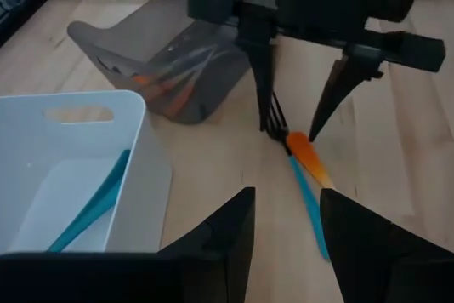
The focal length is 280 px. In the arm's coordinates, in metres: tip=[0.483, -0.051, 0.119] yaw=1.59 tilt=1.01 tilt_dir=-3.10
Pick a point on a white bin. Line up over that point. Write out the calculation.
White bin: at (54, 157)
Spot straight below the gripper: (288, 280)
Gap right in the picture ≈ -0.216 m
Gap up in the picture ≈ 0.107 m
Picture right, in the arm's axes = (cos(yaw), sin(yaw)) = (cos(1.59), sin(1.59)) = (-0.019, 1.000)
Picture up, in the arm's axes = (-sin(yaw), cos(yaw)) = (-1.000, -0.019)
Move = gap right · picture right + gap up · picture up = -0.216 · (-0.019, 1.000) + 0.107 · (-1.000, -0.019) = (-0.103, -0.218) m
Target = tip + move = (0.483, -0.051) + (-0.103, -0.218) = (0.380, -0.269) m
Length of the move = √((-0.103)² + (-0.218)²) = 0.241 m
Lined up already (within 0.02 m)? 0.241 ≥ 0.02, so no
